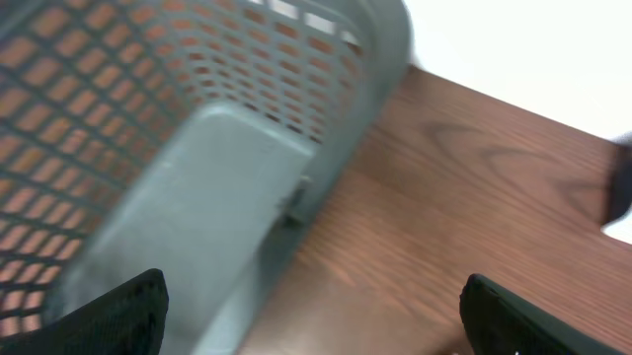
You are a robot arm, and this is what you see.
The spot at (319, 98) is at a depth of 34 cm.
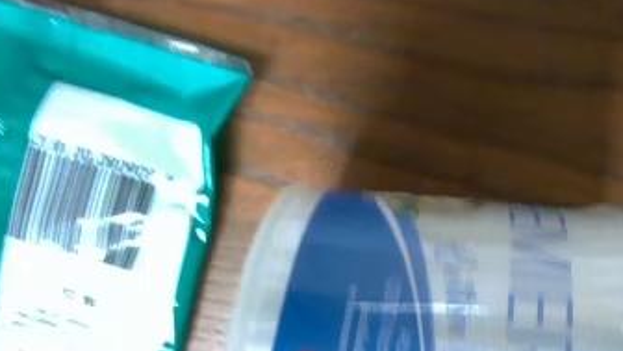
The spot at (457, 275) is at a depth of 11 cm.
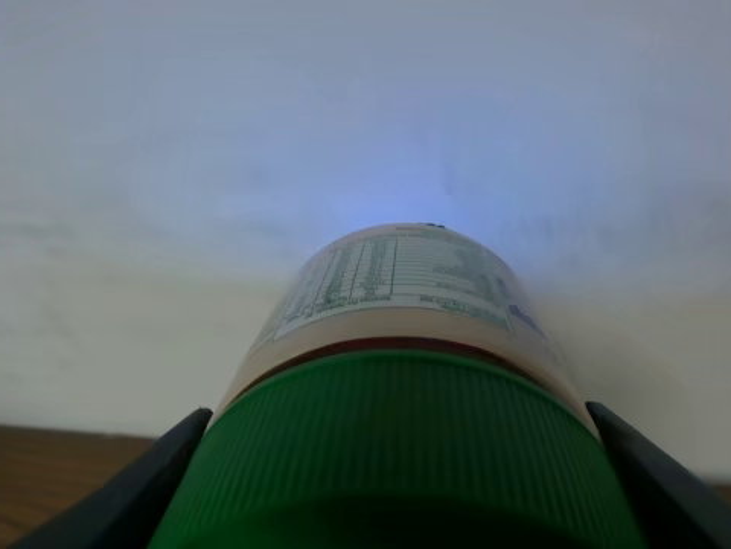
The spot at (460, 308) is at a depth of 8 cm.
